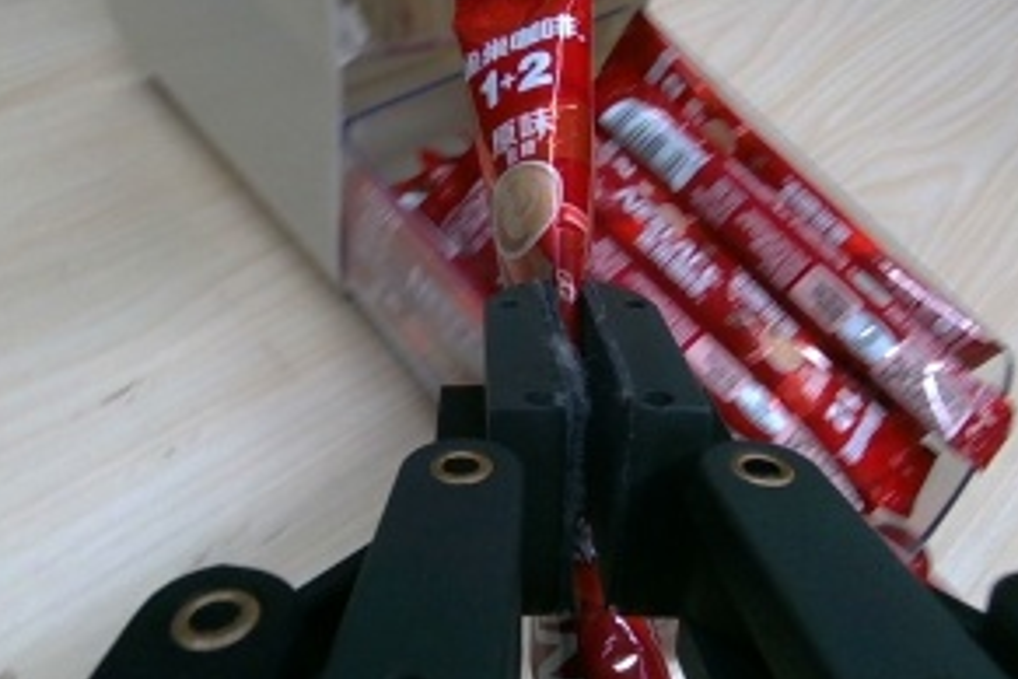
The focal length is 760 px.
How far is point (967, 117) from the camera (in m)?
0.399
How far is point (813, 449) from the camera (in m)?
0.193
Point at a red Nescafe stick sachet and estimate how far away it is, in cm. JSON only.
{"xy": [648, 57], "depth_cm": 24.7}
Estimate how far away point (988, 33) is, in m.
0.460
